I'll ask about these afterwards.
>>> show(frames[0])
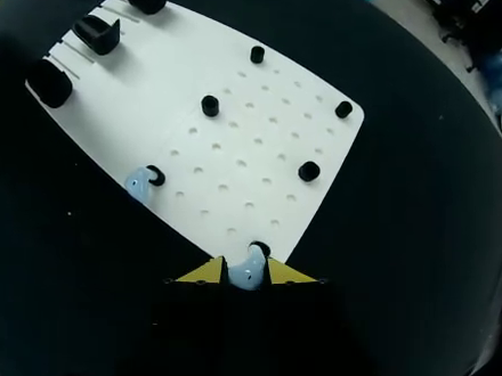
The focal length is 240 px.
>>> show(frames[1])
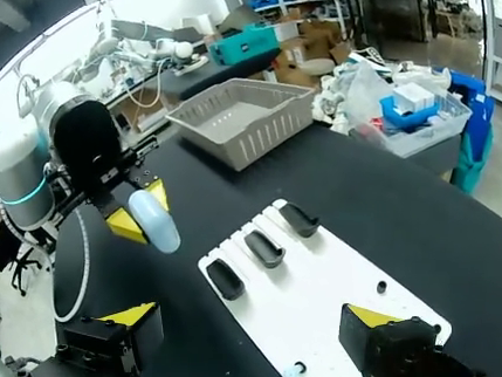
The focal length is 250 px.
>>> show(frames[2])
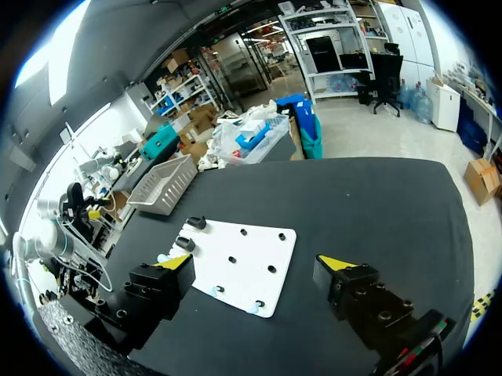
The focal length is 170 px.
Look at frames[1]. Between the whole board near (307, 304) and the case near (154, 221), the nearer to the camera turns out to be the case.
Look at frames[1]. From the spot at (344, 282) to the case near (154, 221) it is 20.8cm.
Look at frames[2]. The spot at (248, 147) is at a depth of 78.2cm.
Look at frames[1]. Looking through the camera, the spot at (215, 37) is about 267.4cm away.
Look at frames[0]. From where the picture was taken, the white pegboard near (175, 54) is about 16.9cm away.
